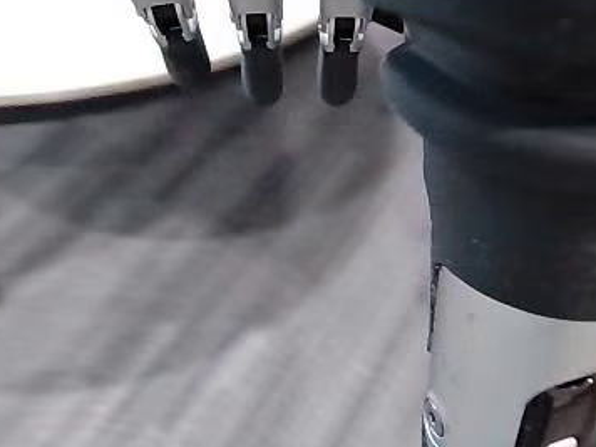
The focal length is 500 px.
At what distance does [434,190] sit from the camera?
0.07 meters

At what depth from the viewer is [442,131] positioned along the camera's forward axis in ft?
0.21

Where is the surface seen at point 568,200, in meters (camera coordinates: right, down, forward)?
(0.033, -0.003, 0.060)

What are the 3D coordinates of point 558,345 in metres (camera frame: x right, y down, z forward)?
(0.040, 0.019, 0.077)

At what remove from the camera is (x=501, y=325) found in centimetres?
7.8

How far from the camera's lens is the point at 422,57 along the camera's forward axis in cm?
6.5

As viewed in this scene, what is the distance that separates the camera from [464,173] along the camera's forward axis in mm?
66

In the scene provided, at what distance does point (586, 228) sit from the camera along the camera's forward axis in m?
0.06

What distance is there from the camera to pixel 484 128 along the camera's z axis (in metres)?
0.06

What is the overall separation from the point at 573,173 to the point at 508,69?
1.4cm

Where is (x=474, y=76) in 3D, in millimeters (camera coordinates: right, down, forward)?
(21, -17, 59)

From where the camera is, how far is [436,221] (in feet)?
0.26

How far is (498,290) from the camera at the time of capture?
7.4 centimetres
